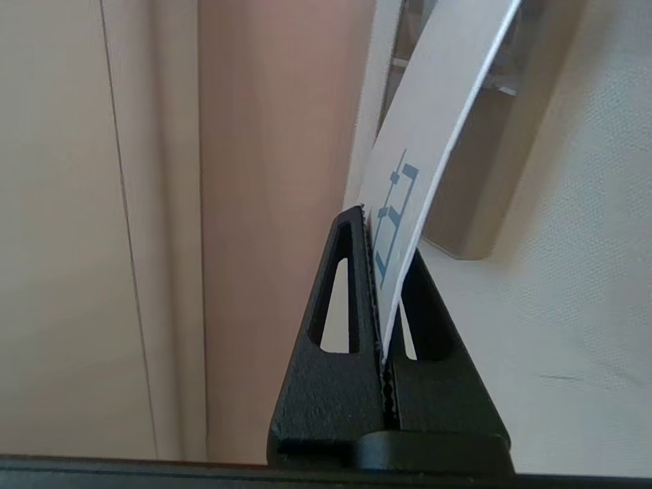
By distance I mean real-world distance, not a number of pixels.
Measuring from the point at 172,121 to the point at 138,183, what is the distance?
6.1cm

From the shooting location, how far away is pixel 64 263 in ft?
1.245

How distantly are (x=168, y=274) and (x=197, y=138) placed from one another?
14.7 cm

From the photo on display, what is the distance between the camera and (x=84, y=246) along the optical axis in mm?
382

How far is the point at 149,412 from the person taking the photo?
572 mm

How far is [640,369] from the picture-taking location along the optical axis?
0.559 feet

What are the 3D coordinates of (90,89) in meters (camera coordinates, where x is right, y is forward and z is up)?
(-0.170, 0.314, 0.112)

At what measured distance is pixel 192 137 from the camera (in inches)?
16.12

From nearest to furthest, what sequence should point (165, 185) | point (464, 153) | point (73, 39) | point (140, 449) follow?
point (464, 153) → point (73, 39) → point (165, 185) → point (140, 449)

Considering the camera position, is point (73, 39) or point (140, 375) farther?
point (140, 375)

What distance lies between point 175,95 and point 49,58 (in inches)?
3.82

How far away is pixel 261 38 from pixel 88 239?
0.750 feet

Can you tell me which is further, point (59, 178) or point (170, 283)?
point (170, 283)

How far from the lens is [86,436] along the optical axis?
0.527 meters

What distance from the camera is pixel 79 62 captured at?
0.300 meters

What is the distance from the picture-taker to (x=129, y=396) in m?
0.531

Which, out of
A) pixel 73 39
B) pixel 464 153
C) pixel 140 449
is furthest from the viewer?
pixel 140 449

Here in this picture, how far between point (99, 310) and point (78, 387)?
0.359ft

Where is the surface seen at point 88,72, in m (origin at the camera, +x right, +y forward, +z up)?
(-0.168, 0.307, 0.122)

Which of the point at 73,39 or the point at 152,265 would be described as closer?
the point at 73,39

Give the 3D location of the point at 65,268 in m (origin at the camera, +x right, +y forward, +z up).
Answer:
(-0.230, 0.383, -0.021)

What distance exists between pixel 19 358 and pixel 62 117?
0.242m

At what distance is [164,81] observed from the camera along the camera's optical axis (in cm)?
35.0
